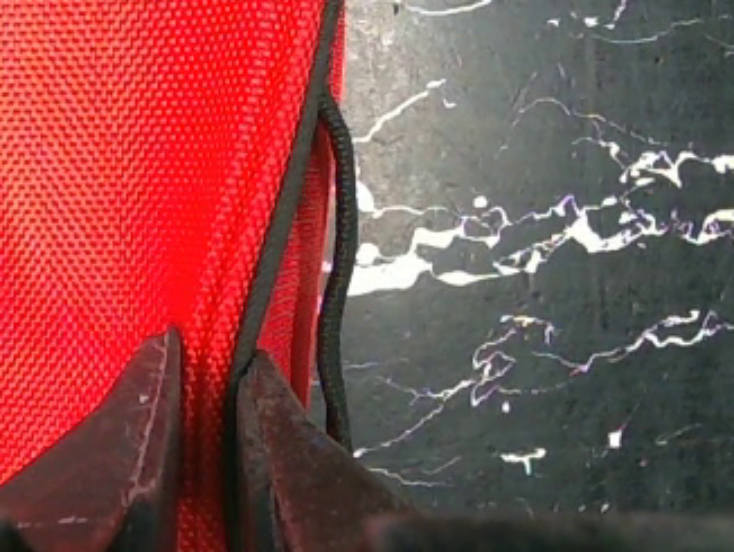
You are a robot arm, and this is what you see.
Find any black piping and give the pixel. It may not be in the frame, in which case answer n/a.
[296, 161]

